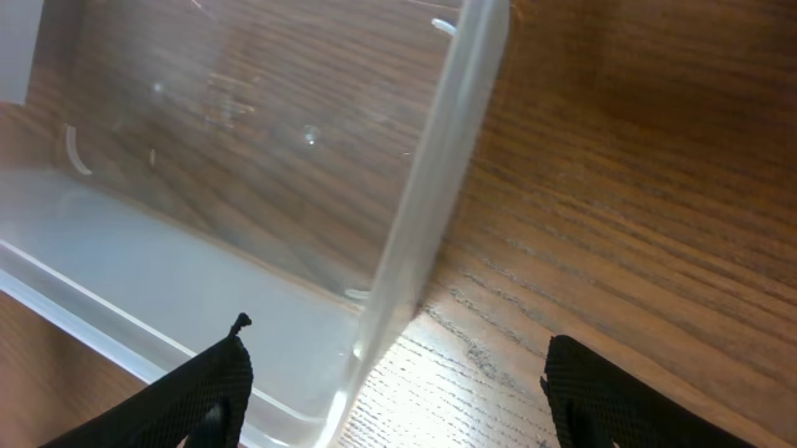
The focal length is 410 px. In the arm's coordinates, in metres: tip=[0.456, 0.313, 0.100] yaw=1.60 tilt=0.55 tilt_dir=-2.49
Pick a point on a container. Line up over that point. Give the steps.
Container: at (239, 132)
Going straight down, the gripper lands at: (470, 296)
Offset right in the image ≈ -0.136 m
Offset up in the image ≈ 0.089 m
Image right, in the arm's axes = (cos(yaw), sin(yaw)) = (cos(1.60), sin(1.60)) = (-0.029, 1.000)
Image up, in the arm's axes = (-sin(yaw), cos(yaw)) = (-1.000, -0.029)
Move = offset right × image right + offset up × image up = -0.136 × (-0.029, 1.000) + 0.089 × (-1.000, -0.029) = (-0.085, -0.139) m
Target = tip + move = (0.456, 0.313) + (-0.085, -0.139) = (0.371, 0.174) m
Length of the move = √((-0.085)² + (-0.139)²) = 0.163 m
Lined up before the move (within 0.02 m)? 0.163 ≥ 0.02, so no
